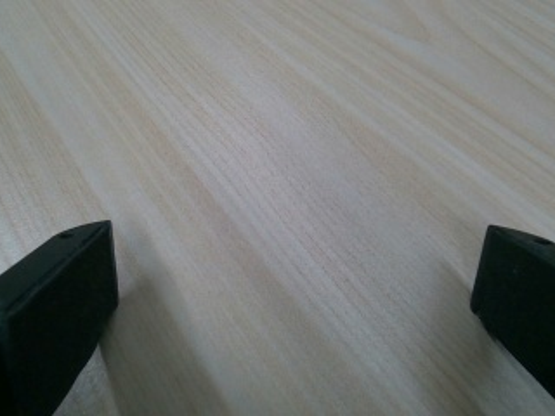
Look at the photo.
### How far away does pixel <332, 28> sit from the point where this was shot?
~14.7 cm

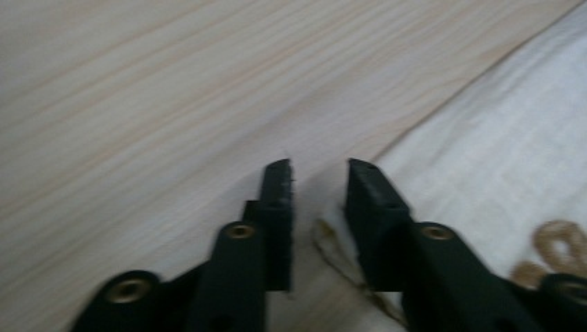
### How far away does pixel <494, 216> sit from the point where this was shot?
~11.1 cm

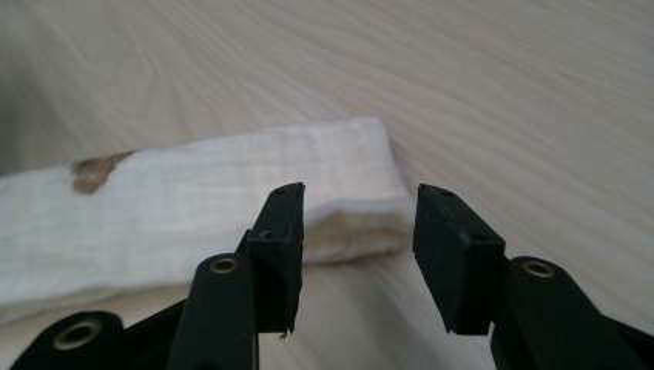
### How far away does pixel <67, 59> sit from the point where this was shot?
~21.9 cm

